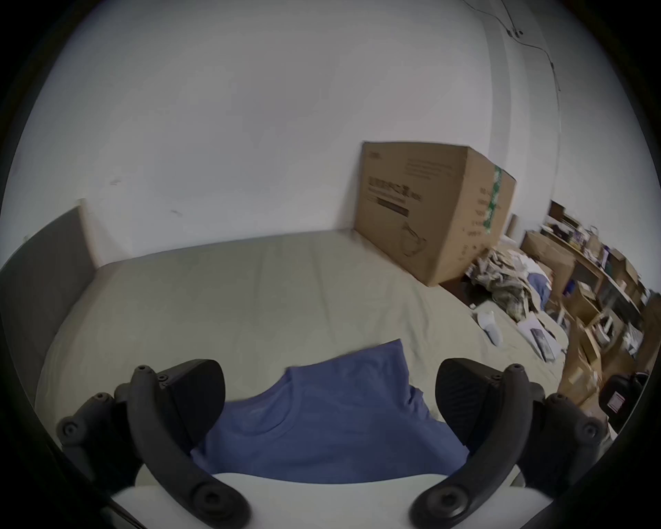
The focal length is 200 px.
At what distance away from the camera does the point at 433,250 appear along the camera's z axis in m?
0.61

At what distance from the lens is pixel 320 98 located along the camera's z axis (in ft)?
2.23

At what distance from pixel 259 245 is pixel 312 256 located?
25.4cm

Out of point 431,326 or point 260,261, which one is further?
point 260,261

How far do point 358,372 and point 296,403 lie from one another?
138 mm

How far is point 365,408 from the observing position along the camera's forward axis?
0.28m

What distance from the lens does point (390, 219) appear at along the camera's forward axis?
806 mm

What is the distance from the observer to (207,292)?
0.51 metres

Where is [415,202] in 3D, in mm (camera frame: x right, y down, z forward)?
(313, -231, 655)

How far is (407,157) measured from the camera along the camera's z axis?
2.117 feet

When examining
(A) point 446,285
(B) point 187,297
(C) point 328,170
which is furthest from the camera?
(C) point 328,170

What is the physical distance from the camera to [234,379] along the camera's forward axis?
0.31 m

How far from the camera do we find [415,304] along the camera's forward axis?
0.55 m

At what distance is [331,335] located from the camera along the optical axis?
433 mm

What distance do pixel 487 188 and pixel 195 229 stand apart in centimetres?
122.3

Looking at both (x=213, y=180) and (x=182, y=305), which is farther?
(x=213, y=180)

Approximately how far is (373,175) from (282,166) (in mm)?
428

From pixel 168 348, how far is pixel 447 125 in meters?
1.75

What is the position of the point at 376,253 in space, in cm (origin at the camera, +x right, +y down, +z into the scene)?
(19.6, -4.9, 83.3)

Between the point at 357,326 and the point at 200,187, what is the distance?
0.84 m

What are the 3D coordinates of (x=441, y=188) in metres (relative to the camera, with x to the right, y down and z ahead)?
(0.359, -0.248, 0.538)

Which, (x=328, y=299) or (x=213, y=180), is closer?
(x=328, y=299)

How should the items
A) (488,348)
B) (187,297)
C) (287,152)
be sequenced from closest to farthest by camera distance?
(488,348) < (187,297) < (287,152)
